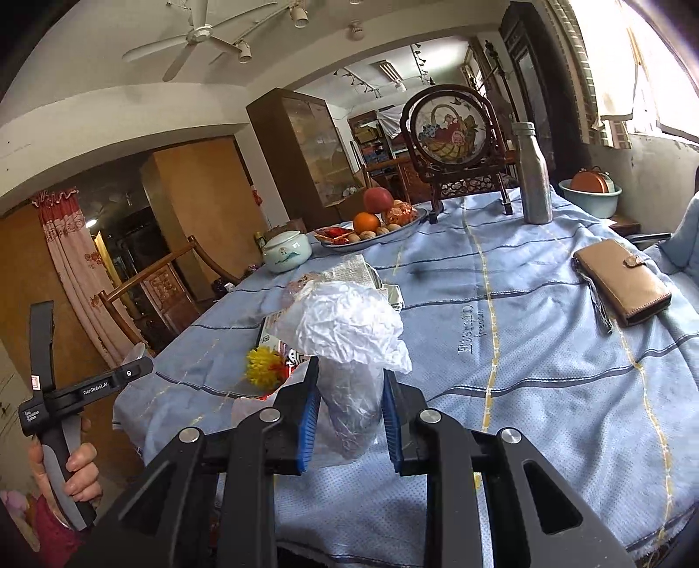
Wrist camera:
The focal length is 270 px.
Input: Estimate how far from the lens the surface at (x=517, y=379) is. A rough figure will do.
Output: 0.19 m
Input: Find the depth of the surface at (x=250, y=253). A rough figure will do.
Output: 2.55 m
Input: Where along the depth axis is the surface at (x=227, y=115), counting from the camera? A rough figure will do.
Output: 1.95 m
